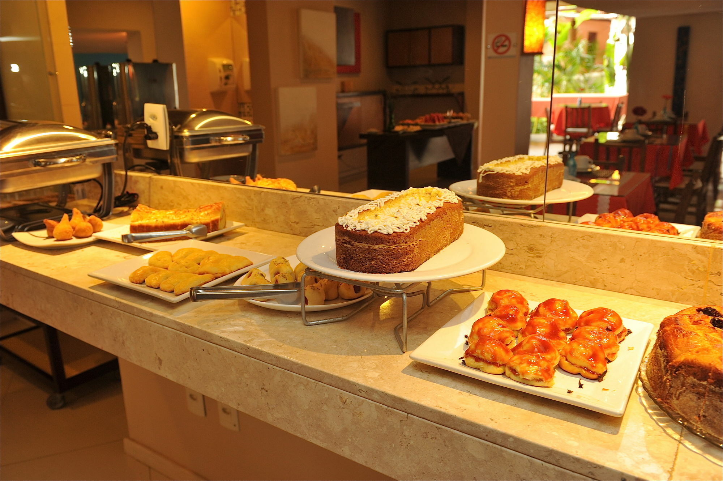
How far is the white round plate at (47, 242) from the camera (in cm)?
155.9
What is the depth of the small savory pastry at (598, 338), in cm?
80.7
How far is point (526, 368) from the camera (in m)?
0.743
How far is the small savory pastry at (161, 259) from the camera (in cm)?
127.5
